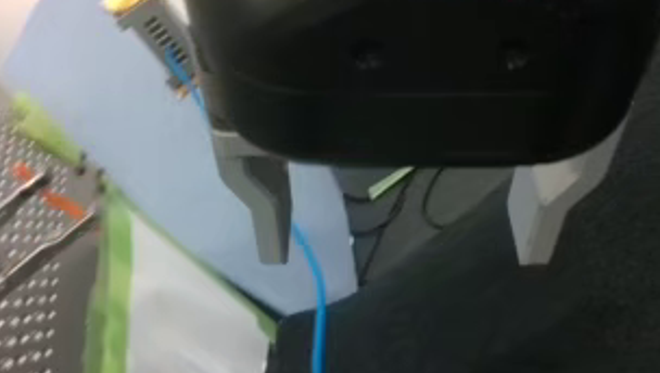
<question>Which one is more in the foreground, point (18, 345) or point (83, 96)?</question>
<answer>point (18, 345)</answer>
<question>Ranking point (157, 239) and point (127, 348) by distance from the camera, which comes out farther?</question>
<answer>point (157, 239)</answer>
<question>Which object, point (294, 287) or point (218, 332), has more distance to the camera?</question>
<answer>point (294, 287)</answer>
